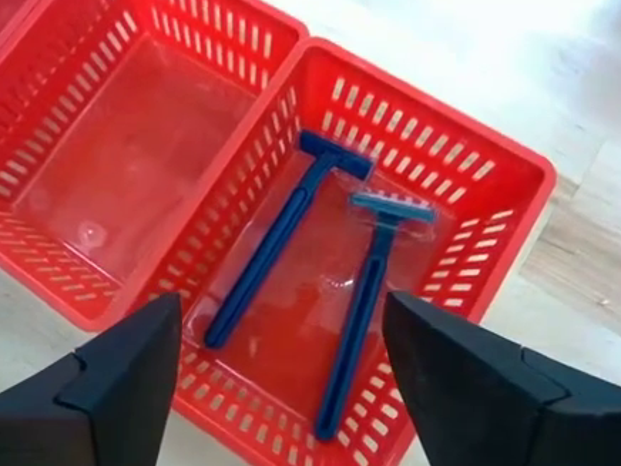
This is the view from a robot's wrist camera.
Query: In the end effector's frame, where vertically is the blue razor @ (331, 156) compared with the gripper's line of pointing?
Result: up by 0.6 inches
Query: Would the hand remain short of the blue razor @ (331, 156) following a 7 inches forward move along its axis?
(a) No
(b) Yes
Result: a
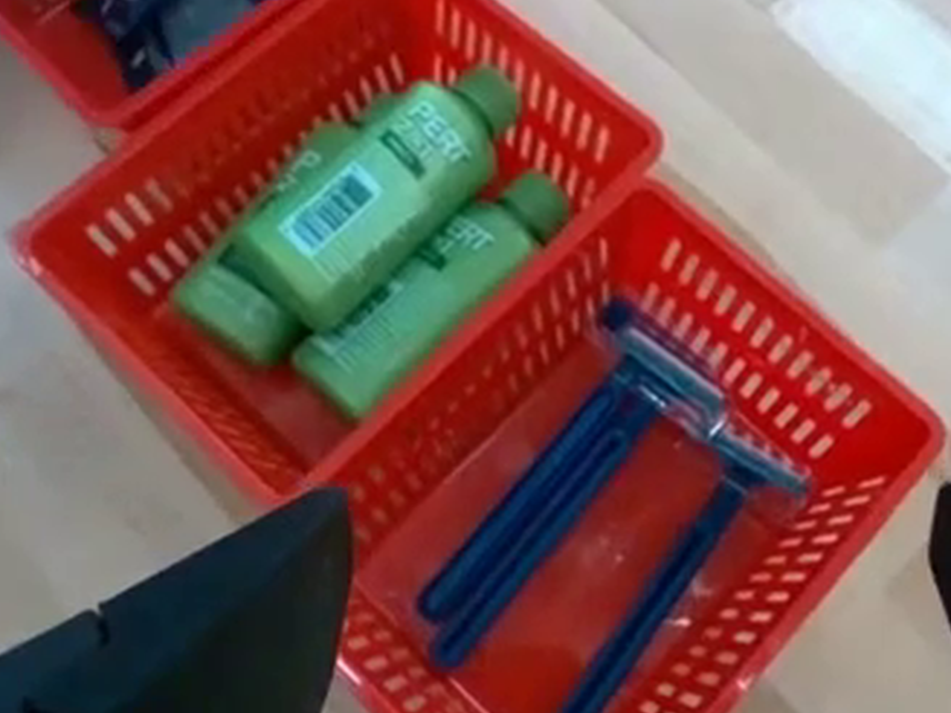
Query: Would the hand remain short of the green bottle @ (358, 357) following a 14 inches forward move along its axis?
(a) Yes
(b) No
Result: b
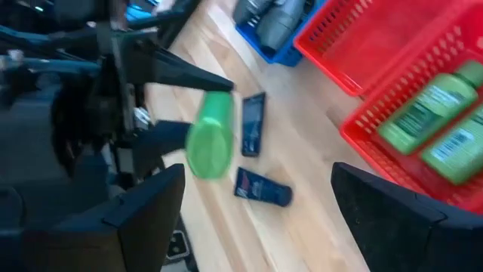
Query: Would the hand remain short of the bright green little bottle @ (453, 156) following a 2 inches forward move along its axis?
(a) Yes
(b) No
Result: a
